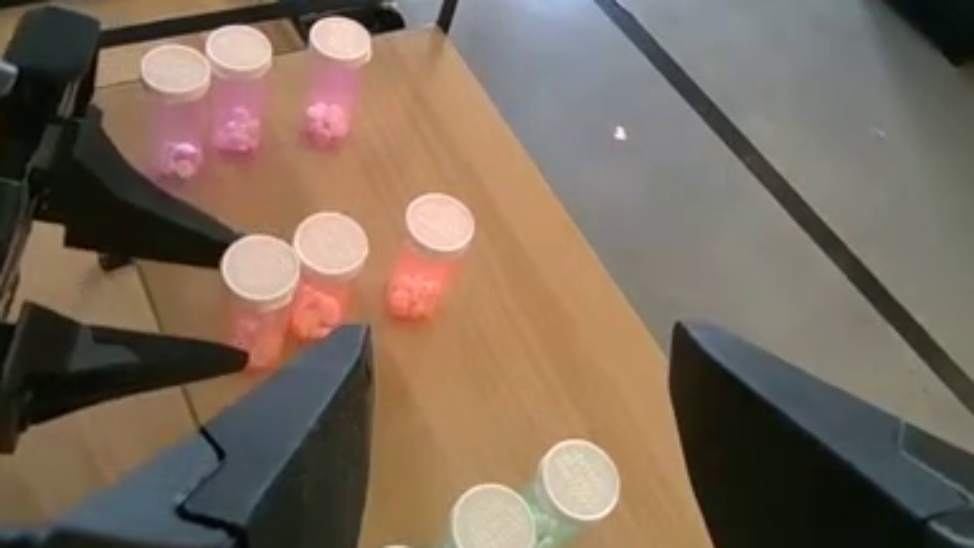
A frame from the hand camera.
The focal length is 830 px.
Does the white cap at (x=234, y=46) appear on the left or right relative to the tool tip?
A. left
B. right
A. left
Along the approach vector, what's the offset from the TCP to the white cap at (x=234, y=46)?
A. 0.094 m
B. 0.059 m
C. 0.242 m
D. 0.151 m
C. 0.242 m
